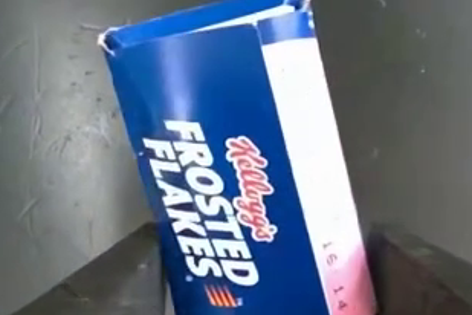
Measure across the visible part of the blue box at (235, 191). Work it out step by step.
Actual span ≈ 3.7 cm
Edge pixels: (154, 212), (344, 165)
Span in the image = √((344 − 154)² + (212 − 165)²) = 196 px
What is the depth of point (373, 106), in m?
0.214
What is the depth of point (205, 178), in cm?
9.1
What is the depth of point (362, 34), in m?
0.212
